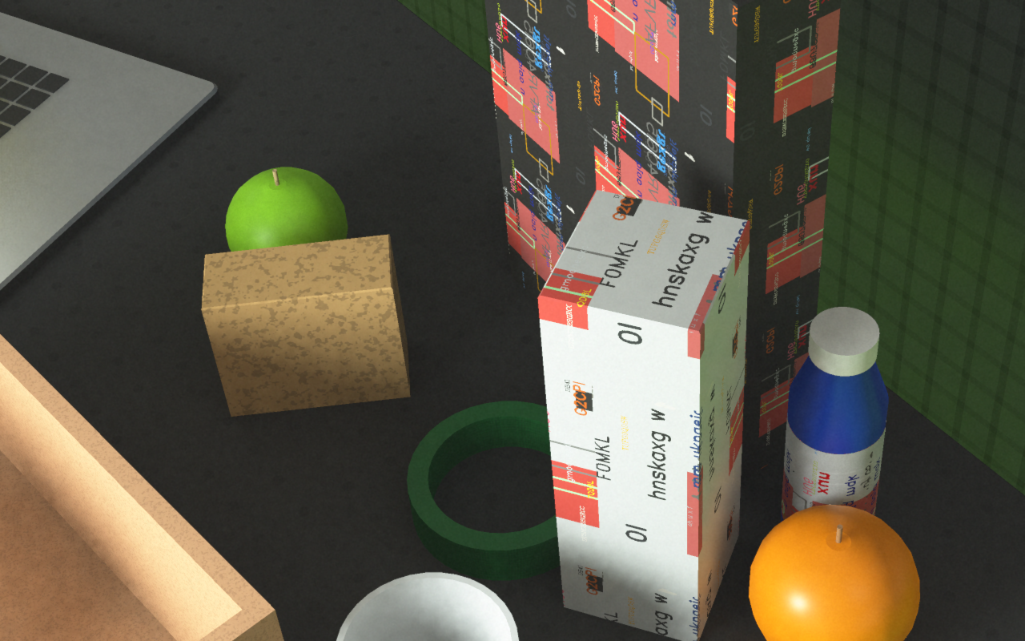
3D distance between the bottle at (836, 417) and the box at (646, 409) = 10.7cm.
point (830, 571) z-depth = 74.9cm.
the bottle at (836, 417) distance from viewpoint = 76.3cm.
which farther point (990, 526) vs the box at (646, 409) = Point (990, 526).
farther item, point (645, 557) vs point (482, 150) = Point (482, 150).
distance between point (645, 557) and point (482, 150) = 38.0cm.
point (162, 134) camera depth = 109.4cm.
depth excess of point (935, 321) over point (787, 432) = 25.7cm.
